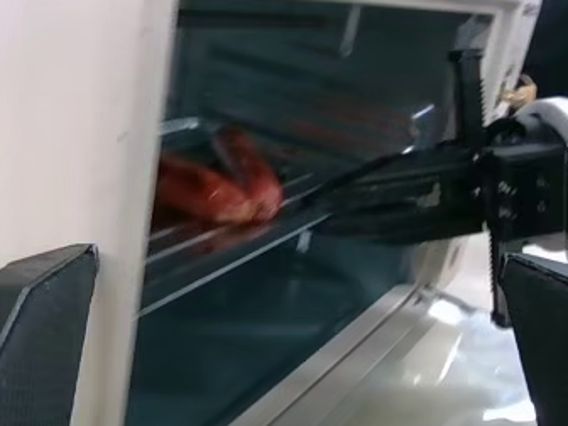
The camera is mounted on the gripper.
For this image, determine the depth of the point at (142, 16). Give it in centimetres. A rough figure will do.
11
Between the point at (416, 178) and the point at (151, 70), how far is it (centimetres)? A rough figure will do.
20
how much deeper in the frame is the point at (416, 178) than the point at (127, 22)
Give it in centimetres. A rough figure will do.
19
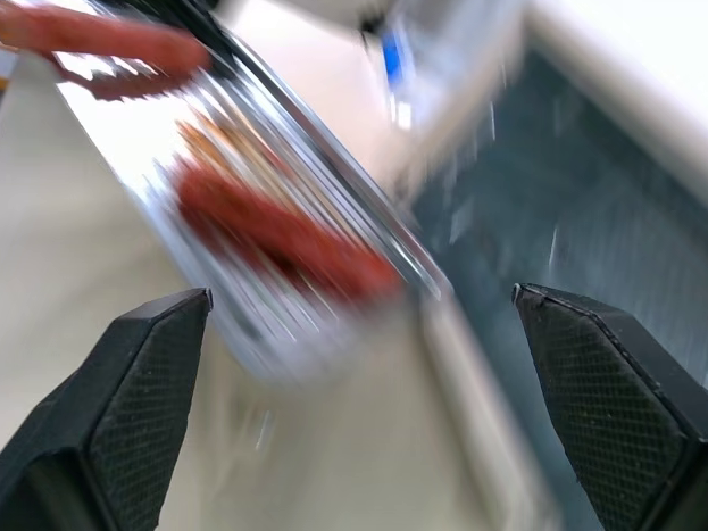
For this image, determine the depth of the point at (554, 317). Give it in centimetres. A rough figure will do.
9
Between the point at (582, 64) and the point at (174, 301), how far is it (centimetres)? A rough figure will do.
23
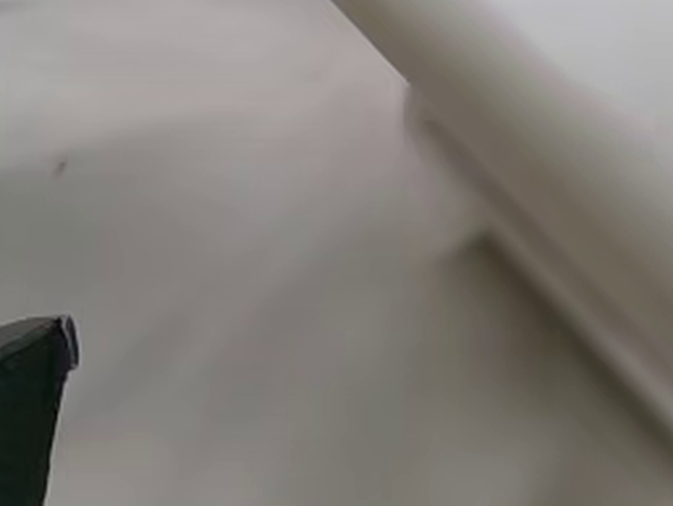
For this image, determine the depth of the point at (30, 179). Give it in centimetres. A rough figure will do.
28
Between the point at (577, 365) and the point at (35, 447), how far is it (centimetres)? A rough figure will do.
18
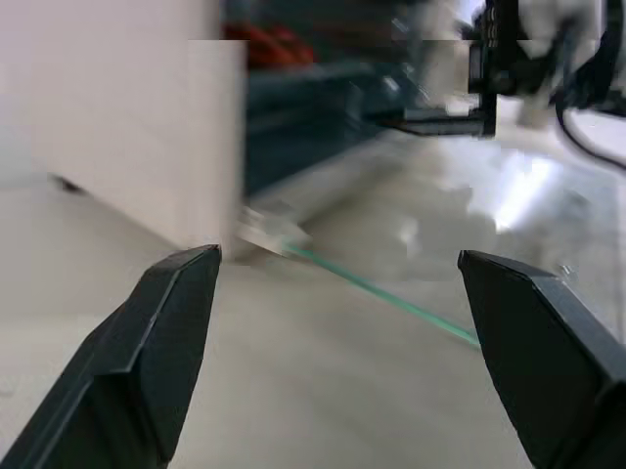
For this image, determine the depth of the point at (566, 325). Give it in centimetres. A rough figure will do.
6
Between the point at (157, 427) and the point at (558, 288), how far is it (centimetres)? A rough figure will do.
8
